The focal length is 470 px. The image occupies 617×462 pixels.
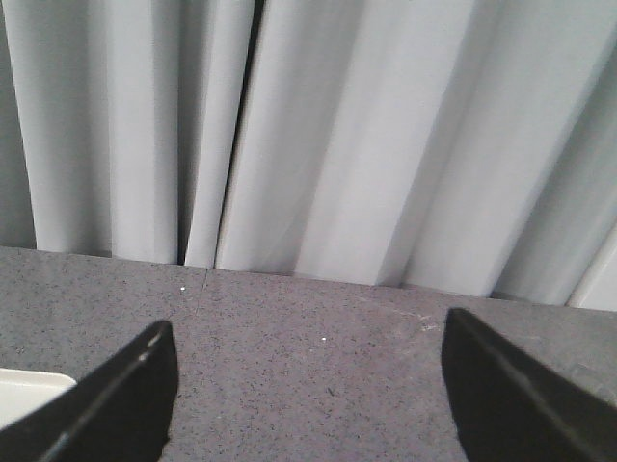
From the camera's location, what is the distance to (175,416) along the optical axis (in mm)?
475

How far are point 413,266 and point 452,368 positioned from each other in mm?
630

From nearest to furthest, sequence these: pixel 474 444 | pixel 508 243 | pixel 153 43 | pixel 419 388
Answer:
pixel 474 444, pixel 153 43, pixel 419 388, pixel 508 243

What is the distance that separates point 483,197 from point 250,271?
338 mm

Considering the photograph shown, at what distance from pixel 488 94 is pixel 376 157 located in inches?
6.08

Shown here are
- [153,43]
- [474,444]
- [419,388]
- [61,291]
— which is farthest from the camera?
[61,291]

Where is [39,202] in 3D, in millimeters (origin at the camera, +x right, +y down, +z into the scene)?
(-339, -22, 609)

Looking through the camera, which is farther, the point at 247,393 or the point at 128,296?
the point at 128,296

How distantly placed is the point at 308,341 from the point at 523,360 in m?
0.51

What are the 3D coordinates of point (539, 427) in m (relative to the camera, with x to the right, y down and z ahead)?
(0.035, 0.032, 0.073)

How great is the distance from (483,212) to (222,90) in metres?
0.38

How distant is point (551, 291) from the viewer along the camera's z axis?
72.0cm

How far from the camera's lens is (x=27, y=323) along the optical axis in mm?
541

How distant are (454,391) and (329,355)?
47.9cm

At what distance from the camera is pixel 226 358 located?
1.784ft

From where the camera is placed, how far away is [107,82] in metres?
0.55

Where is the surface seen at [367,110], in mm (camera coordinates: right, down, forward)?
(76, -134, 581)

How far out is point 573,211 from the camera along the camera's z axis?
663 millimetres

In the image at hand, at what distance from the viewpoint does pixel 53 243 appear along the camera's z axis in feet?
2.12

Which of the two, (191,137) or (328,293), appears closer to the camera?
(191,137)

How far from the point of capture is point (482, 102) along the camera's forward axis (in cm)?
59.2

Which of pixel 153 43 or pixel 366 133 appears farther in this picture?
pixel 366 133

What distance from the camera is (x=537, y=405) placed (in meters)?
0.07
